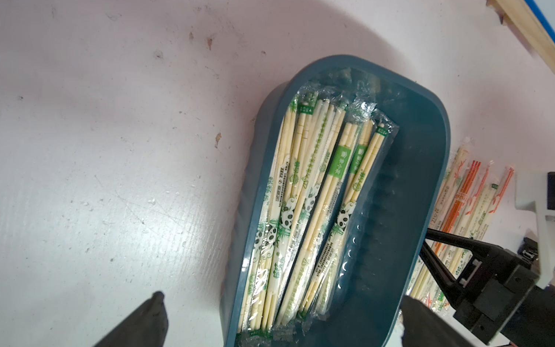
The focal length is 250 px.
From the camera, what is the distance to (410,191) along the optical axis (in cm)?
23.0

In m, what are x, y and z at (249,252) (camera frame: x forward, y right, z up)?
(0.147, -0.017, -0.044)

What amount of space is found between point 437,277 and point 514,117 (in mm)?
256

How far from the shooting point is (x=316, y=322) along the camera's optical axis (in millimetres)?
265

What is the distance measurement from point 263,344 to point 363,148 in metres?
0.200

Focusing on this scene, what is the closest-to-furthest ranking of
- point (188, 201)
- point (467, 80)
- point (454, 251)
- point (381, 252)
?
point (188, 201)
point (381, 252)
point (467, 80)
point (454, 251)

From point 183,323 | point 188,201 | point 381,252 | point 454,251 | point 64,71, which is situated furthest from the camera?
point 454,251

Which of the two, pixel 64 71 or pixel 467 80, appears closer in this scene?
pixel 64 71

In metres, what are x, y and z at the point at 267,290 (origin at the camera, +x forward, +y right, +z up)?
(0.228, -0.009, -0.101)

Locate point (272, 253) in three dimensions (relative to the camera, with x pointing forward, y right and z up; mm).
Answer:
(221, -4, -67)

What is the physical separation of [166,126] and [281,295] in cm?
17.2

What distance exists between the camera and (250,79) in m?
0.185

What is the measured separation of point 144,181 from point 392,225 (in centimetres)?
22.3

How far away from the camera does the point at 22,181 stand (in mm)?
147

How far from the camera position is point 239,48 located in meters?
0.177

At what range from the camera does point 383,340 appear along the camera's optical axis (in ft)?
0.759

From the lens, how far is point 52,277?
166 mm

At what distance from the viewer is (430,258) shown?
27.5cm

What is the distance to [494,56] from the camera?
0.296m

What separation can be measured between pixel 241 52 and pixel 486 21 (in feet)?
0.950

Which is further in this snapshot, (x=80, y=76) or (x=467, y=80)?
(x=467, y=80)

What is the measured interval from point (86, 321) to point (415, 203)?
280 millimetres

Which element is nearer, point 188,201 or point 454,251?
point 188,201
